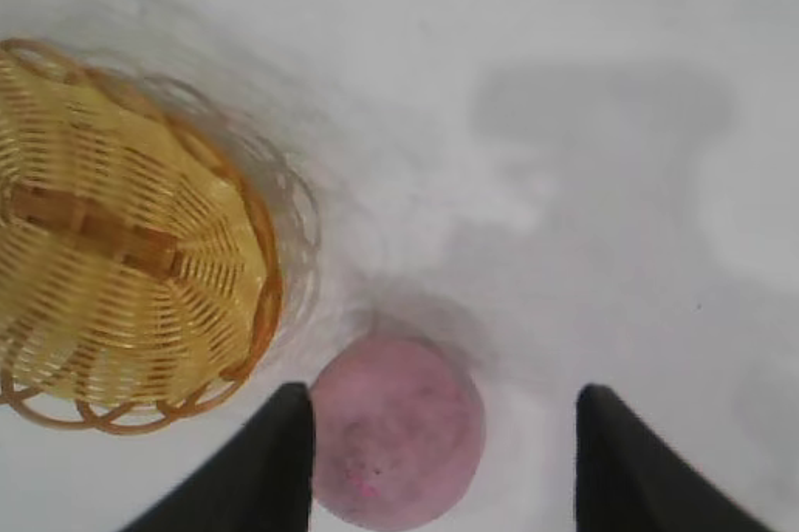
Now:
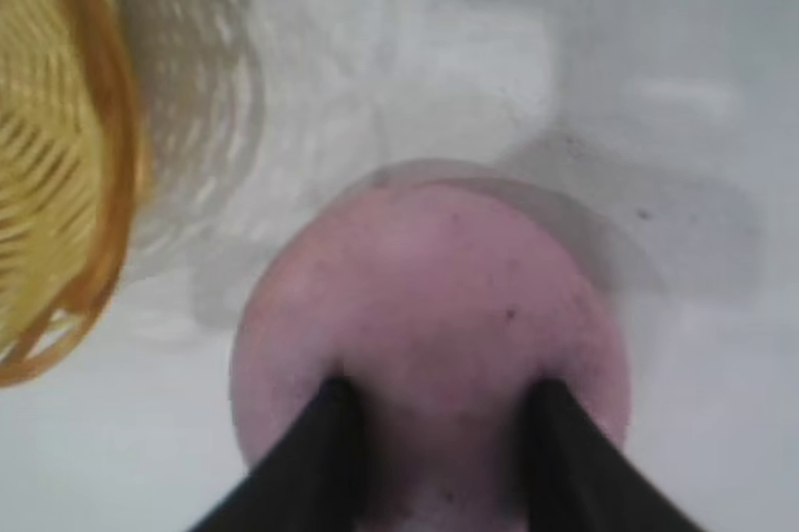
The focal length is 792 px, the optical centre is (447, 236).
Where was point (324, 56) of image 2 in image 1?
[352, 272]
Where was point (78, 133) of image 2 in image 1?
[228, 300]
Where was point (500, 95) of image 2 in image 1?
[434, 297]
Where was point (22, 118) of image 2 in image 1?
[199, 290]
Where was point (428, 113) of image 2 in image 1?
[399, 302]
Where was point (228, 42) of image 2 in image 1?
[305, 263]
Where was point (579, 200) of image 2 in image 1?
[467, 349]
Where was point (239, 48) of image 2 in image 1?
[310, 266]
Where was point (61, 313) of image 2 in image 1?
[220, 382]
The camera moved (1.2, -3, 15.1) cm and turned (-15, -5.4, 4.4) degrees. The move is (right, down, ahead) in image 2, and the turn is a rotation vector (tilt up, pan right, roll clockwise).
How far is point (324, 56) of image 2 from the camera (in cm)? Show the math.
Match in image 1: (352, 272)
Lens distortion: small
With the camera's turn undone = (352, 272) rotated by (15, 5.4, -4.4) degrees = (421, 67)
Parallax in x = 421 - 324 = 97 px
Pixels from centre = 421 - 447 = -26 px
Depth = (focal length · move right - pixels from centre · move ahead) / parallax = (792 · 1.2 - (-26) · 15.1) / 97 = (950.4 - (-392.6)) / 97 = 1343 / 97 = 13.8 cm
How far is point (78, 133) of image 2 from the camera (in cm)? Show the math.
Match in image 1: (228, 300)
Lens distortion: small
With the camera's turn undone = (228, 300) rotated by (15, 5.4, -4.4) degrees = (302, 106)
Parallax in x = 302 - 78 = 224 px
Pixels from centre = 302 - 447 = -145 px
Depth = (focal length · move right - pixels from centre · move ahead) / parallax = (792 · 1.2 - (-145) · 15.1) / 224 = (950.4 - (-2189.5)) / 224 = 3139.9 / 224 = 14.0 cm
